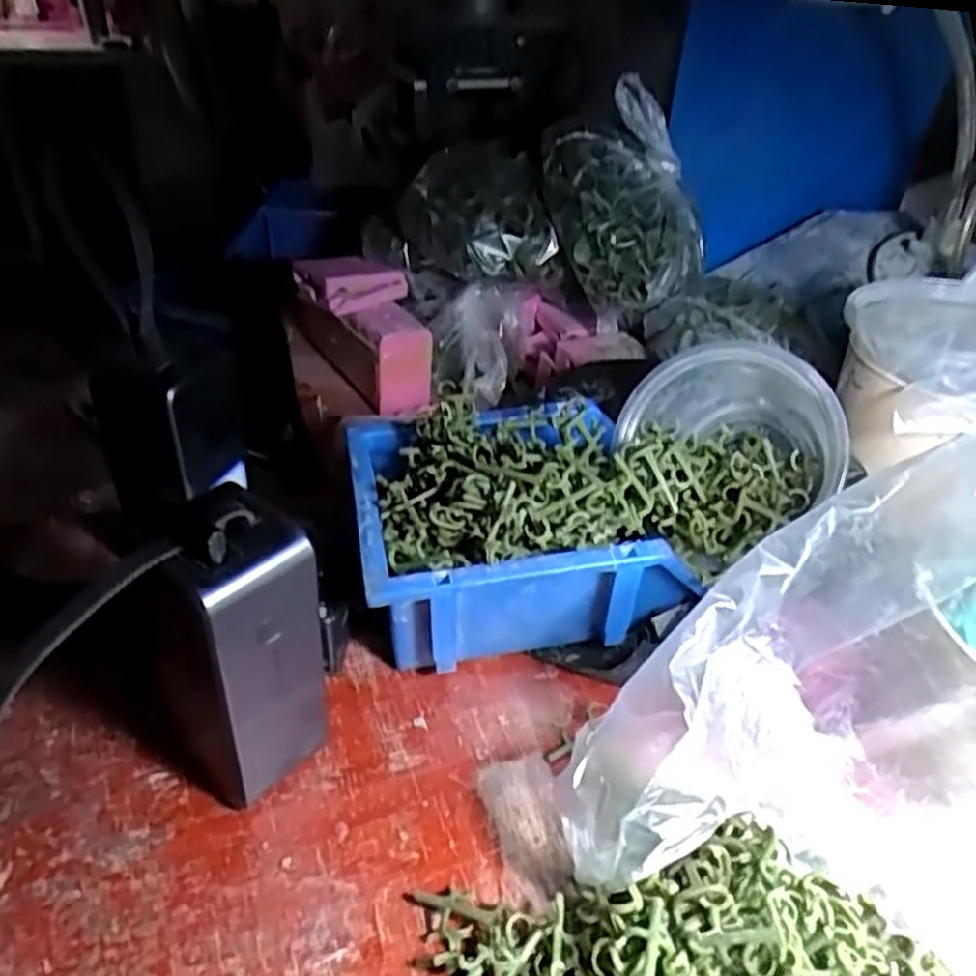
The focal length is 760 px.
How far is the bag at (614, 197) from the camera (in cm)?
55.8
